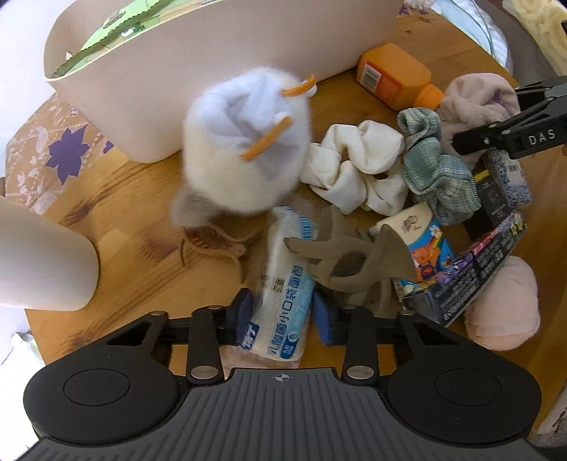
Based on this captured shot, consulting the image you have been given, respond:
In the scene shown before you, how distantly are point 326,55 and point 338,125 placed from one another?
0.065m

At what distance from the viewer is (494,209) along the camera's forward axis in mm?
168

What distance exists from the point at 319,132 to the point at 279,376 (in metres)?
0.183

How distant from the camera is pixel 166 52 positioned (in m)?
0.096

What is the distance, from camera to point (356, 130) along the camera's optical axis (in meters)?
0.163

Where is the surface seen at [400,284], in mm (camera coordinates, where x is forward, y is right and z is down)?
(157, 74, 30)

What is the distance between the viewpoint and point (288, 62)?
0.154 meters

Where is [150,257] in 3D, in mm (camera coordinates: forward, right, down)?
(184, -104, 15)

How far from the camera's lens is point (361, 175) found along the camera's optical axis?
0.584ft

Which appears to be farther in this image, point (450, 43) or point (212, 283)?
point (450, 43)

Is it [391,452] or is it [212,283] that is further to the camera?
[212,283]

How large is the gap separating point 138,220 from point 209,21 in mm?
157

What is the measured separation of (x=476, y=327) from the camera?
0.494 ft

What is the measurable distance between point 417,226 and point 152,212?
202mm

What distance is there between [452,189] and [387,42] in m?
0.169

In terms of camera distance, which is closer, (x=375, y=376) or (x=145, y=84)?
(x=375, y=376)

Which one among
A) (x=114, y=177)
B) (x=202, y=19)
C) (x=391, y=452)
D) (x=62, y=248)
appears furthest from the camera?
(x=114, y=177)

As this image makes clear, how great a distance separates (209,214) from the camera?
6.68 inches

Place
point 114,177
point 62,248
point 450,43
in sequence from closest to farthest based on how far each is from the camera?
point 62,248
point 114,177
point 450,43

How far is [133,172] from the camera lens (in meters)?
0.195

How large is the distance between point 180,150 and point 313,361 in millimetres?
188

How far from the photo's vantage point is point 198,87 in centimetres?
12.9

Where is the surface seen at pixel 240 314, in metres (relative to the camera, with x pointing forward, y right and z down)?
(0.108, -0.019, 0.032)
